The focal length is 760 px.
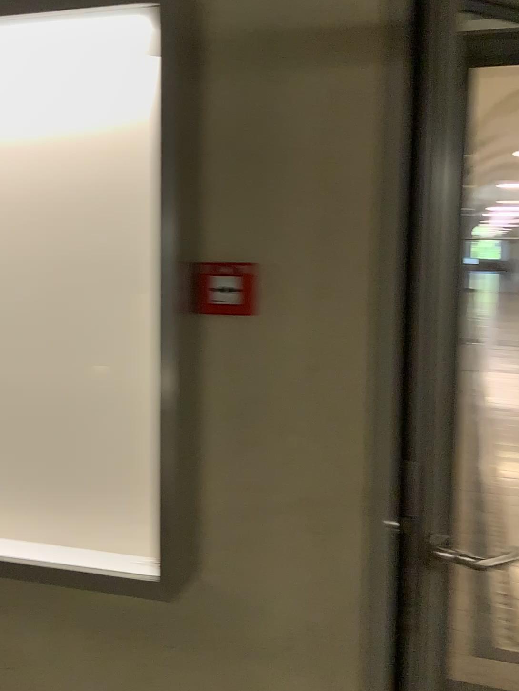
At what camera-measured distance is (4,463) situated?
2.15m

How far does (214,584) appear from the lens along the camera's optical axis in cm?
205

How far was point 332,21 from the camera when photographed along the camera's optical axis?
1.79m

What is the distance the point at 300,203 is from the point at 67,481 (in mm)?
988

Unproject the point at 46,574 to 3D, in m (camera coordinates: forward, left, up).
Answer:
(2.01, 0.56, -0.60)

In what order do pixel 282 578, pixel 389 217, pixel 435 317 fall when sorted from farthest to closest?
pixel 282 578, pixel 389 217, pixel 435 317

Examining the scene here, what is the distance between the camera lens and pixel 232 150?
1.89 metres

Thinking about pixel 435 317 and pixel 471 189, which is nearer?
pixel 435 317

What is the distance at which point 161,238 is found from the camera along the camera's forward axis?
1926mm

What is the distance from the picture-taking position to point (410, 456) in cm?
159

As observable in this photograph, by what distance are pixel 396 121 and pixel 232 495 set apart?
1.02 metres

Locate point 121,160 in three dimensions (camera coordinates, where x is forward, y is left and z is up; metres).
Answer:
(1.95, 0.36, 0.48)

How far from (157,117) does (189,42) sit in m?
0.20

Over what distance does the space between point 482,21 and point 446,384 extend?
2.18 ft

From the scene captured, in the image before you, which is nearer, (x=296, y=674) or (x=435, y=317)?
(x=435, y=317)

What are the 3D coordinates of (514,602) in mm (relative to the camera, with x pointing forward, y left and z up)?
(3540, -1145, -1156)

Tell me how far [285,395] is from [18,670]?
46.5 inches

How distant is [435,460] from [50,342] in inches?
44.1

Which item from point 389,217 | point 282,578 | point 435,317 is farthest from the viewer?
point 282,578

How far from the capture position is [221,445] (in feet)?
6.54

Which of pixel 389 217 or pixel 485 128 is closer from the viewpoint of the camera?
pixel 389 217

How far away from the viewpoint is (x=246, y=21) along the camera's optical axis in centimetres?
184

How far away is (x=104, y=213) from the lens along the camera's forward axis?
6.49 ft
